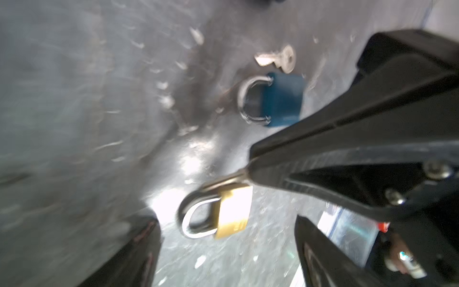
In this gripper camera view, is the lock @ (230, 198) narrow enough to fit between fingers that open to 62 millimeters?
Yes.
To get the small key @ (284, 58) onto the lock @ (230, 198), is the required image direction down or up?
Down.
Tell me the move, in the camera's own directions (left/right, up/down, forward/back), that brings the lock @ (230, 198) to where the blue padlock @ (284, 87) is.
39 millimeters right / 75 millimeters up / 1 millimeter forward.
